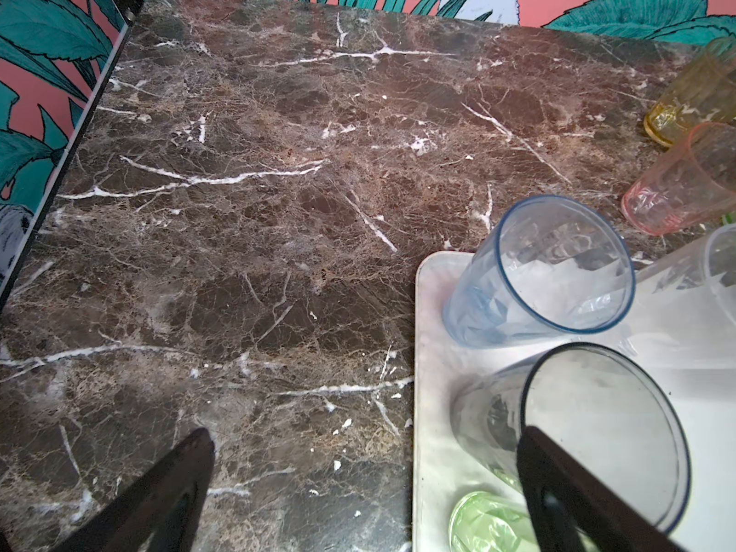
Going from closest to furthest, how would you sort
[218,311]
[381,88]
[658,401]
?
[658,401] < [218,311] < [381,88]

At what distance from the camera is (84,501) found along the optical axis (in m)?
0.243

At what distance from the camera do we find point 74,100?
402 mm

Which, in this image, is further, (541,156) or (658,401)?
(541,156)

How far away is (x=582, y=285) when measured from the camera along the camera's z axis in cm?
20.8

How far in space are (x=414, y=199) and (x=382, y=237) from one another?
61 mm

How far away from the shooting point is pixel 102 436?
25.8cm

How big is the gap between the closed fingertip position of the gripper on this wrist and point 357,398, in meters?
0.197

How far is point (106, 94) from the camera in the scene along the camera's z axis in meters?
0.373

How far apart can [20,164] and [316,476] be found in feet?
1.484

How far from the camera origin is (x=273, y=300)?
1.007 ft

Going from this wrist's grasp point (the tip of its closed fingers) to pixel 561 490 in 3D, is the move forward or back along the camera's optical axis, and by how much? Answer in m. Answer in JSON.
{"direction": "back", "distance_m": 0.019}

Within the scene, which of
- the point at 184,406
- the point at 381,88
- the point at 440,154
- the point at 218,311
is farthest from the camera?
the point at 381,88

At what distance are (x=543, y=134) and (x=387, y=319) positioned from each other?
1.048 feet

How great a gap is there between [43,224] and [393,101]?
1.362ft

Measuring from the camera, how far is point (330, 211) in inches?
13.59

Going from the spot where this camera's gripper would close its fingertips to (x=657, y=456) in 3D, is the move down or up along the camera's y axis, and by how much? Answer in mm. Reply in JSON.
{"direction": "down", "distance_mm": 37}

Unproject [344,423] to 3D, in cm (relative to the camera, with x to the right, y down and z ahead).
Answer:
(-2.1, 12.1, 27.7)

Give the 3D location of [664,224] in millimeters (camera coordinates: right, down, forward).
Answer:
(327, -53, 347)

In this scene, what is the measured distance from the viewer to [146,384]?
27.3cm

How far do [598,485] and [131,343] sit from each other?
1.122 ft

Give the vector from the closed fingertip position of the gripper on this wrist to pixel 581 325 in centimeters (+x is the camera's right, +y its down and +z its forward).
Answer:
(12.8, -2.1, 9.0)

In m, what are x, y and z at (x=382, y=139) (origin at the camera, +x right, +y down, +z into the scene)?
(0.017, -0.161, 0.385)

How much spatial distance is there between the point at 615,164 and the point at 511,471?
1.329ft

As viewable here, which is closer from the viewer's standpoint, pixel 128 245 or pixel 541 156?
pixel 128 245

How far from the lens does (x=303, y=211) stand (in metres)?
0.342

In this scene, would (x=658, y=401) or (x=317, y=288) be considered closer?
(x=658, y=401)
